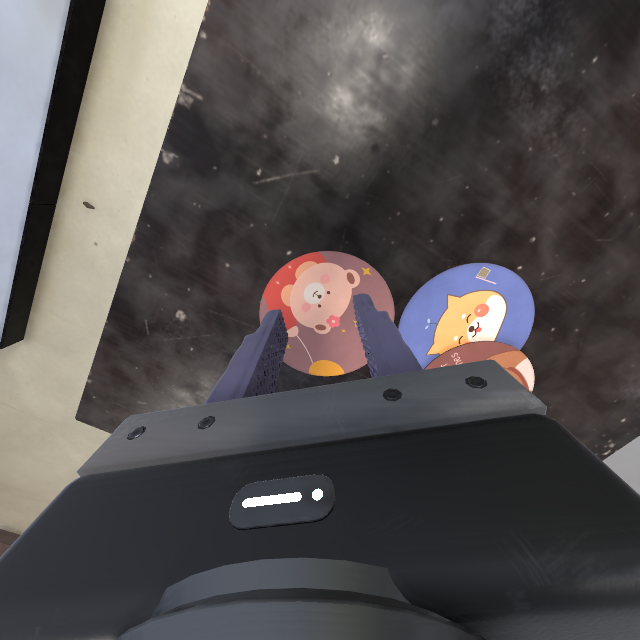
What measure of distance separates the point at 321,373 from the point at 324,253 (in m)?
0.15

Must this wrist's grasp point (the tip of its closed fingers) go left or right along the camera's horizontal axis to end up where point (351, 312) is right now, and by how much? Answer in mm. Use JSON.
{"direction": "right", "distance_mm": 37}

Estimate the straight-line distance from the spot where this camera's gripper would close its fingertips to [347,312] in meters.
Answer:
0.12

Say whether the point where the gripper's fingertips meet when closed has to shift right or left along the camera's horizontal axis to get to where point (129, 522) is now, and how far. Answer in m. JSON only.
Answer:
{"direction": "left", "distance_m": 0.035}

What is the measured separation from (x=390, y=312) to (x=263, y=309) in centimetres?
14.8

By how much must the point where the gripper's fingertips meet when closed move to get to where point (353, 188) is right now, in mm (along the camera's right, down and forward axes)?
(33, -127, 70)

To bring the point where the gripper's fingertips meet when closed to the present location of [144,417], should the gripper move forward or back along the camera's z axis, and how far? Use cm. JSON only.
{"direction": "back", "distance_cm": 10.7}

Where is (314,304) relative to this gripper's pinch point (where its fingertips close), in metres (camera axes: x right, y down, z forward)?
(-0.006, -0.016, 0.115)

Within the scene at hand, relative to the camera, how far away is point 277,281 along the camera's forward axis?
291 millimetres

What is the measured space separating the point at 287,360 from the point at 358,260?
0.494 ft

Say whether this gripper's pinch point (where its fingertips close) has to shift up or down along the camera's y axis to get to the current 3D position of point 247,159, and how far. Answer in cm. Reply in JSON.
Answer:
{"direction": "up", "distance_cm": 15.0}

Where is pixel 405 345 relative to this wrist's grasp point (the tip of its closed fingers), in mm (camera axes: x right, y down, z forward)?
(35, 12, -79)

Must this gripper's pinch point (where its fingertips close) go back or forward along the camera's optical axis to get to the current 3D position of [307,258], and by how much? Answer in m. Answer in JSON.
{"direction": "forward", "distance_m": 0.095}

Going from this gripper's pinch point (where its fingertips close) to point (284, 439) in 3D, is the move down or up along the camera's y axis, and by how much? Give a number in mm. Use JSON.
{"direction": "down", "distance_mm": 29}

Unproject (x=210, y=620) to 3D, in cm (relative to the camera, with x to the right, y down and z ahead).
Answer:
(-1.2, 3.3, 2.8)

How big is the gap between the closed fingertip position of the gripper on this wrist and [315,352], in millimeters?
146

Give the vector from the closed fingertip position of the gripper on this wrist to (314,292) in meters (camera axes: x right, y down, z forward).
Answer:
(-0.006, -0.029, 0.110)

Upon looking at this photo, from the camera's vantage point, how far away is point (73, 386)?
1264mm

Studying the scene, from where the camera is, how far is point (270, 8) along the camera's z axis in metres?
0.21

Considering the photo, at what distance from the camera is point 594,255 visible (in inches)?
11.01
